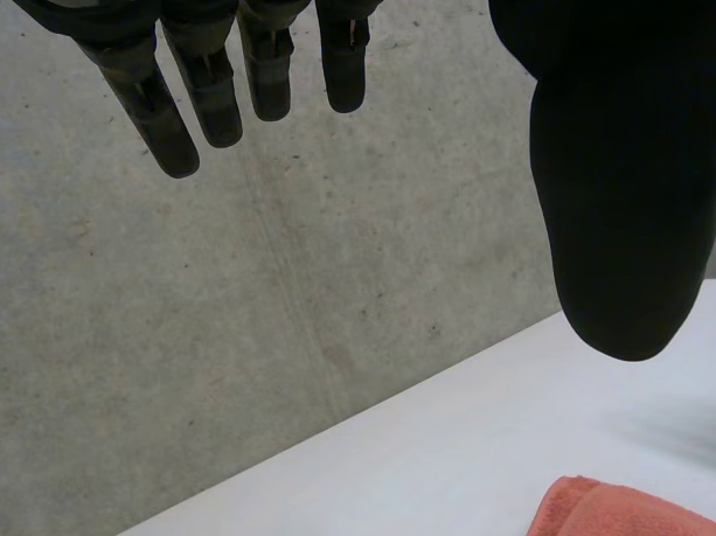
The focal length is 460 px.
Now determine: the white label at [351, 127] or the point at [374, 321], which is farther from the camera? Not in frame
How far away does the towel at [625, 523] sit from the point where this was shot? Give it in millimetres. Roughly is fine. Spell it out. Two hundred ninety-one millimetres
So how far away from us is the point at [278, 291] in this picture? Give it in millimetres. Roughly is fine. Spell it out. Seven hundred fourteen millimetres
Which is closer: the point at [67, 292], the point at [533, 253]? The point at [67, 292]
